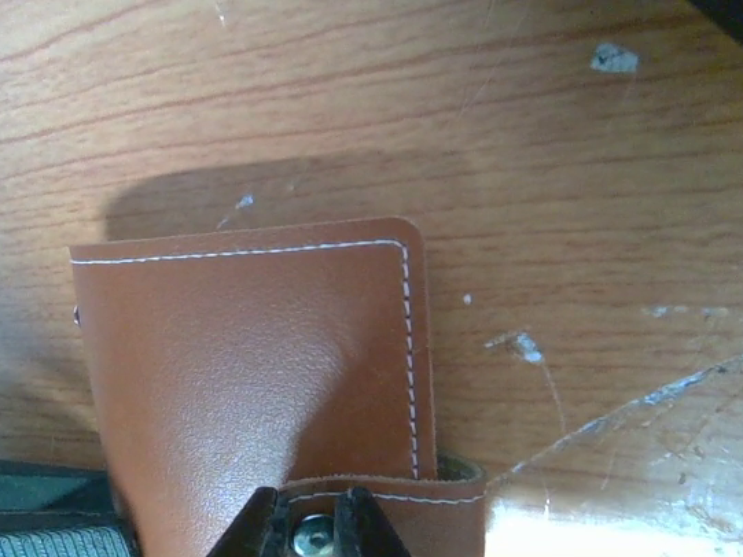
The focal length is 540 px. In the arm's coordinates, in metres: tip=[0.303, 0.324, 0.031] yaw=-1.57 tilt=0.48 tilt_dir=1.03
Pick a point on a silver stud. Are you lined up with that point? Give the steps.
Silver stud: pixel (315, 531)
Going straight down, the gripper lands at: (318, 509)
Offset right in the picture ≈ 0.000 m
Offset up in the picture ≈ -0.003 m
Picture right, in the arm's axes = (cos(yaw), sin(yaw)) = (cos(-1.57), sin(-1.57)) = (0.001, -1.000)
Picture up, in the arm's axes = (-sin(yaw), cos(yaw)) = (1.000, 0.001)
Move = offset right · picture right + offset up · picture up = 0.000 · (0.001, -1.000) + (-0.003) · (1.000, 0.001) = (-0.003, 0.000) m
Target = tip + move = (0.303, 0.324) + (-0.003, 0.000) = (0.300, 0.324) m
Length of the move = √((-0.003)² + 0.000²) = 0.003 m
Lined up (within 0.02 m)? 0.003 < 0.02, so yes
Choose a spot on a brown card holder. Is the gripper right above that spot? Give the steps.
Brown card holder: pixel (260, 357)
Going straight down, the gripper lands at: (318, 509)
Offset right in the picture ≈ -0.014 m
Offset up in the picture ≈ 0.026 m
Picture right, in the arm's axes = (cos(yaw), sin(yaw)) = (cos(-1.57), sin(-1.57)) = (0.001, -1.000)
Picture up, in the arm's axes = (-sin(yaw), cos(yaw)) = (1.000, 0.001)
Move = offset right · picture right + offset up · picture up = -0.014 · (0.001, -1.000) + 0.026 · (1.000, 0.001) = (0.026, 0.014) m
Target = tip + move = (0.303, 0.324) + (0.026, 0.014) = (0.329, 0.338) m
Length of the move = √(0.026² + 0.014²) = 0.030 m
Lined up (within 0.02 m)? 0.030 ≥ 0.02, so no
